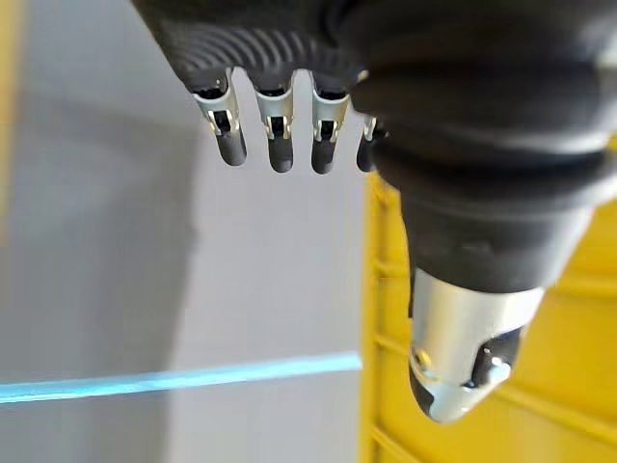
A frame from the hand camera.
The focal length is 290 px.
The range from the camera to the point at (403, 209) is 2.7 in.
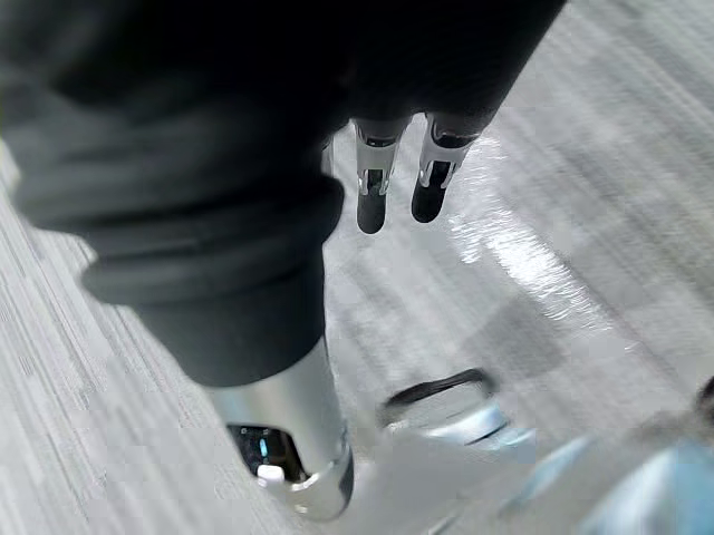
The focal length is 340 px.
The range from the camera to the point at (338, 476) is 3.7 in.
